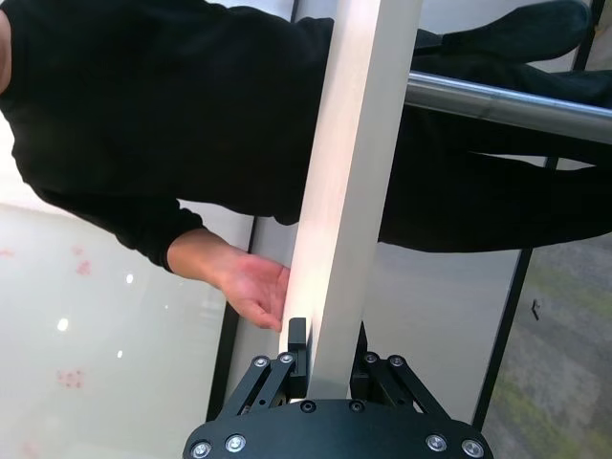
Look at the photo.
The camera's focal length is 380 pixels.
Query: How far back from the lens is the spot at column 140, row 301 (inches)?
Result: 51.7 in
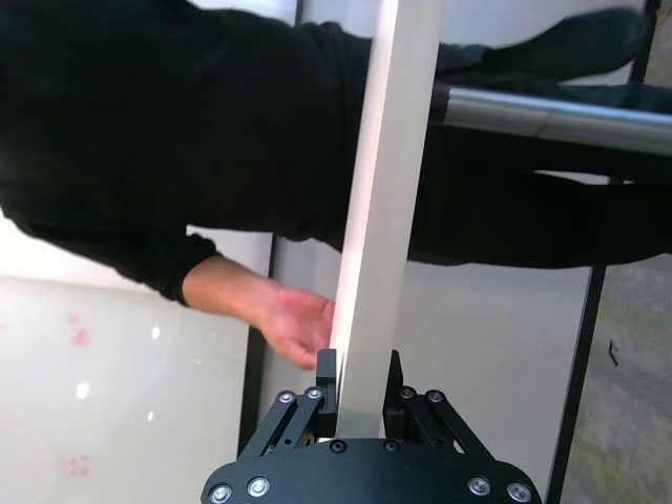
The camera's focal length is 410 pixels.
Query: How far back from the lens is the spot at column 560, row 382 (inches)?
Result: 51.1 in
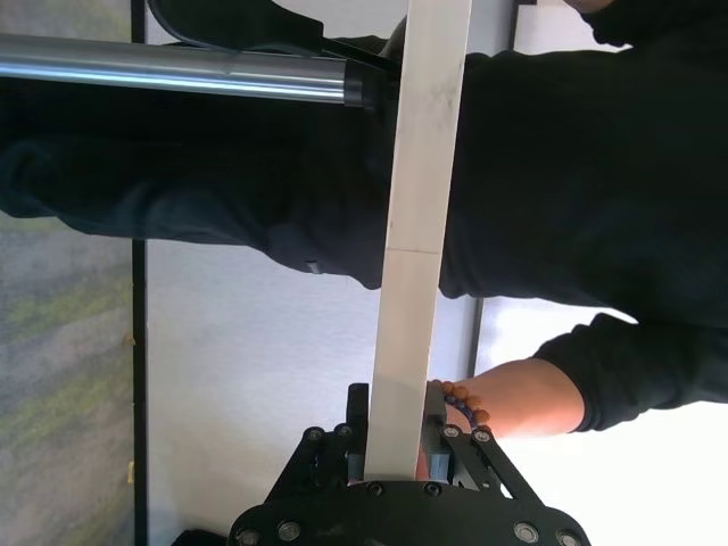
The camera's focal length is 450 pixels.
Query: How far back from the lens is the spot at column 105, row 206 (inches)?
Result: 25.8 in
